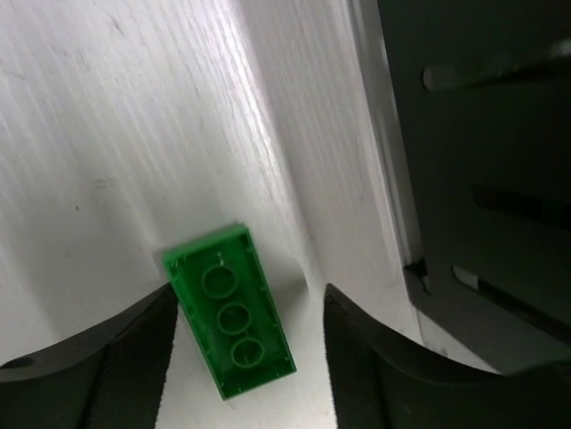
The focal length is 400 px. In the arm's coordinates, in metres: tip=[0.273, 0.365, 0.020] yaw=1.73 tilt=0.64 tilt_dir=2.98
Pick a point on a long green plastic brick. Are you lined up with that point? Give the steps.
Long green plastic brick: pixel (216, 277)
Spot straight below the gripper: (248, 292)
Offset right in the image ≈ -0.012 m
Offset up in the image ≈ 0.007 m
Image right, in the arm's axes = (cos(yaw), sin(yaw)) = (cos(1.73), sin(1.73)) = (-0.159, 0.987)
Image up, in the arm's axes = (-sin(yaw), cos(yaw)) = (-0.987, -0.159)
Move = offset right × image right + offset up × image up = -0.012 × (-0.159, 0.987) + 0.007 × (-0.987, -0.159) = (-0.005, -0.013) m
Goal = tip + move = (0.273, 0.365) + (-0.005, -0.013) = (0.268, 0.352) m
Distance to move = √((-0.005)² + (-0.013)²) = 0.014 m
Lined up (within 0.02 m)? 0.014 < 0.02, so yes
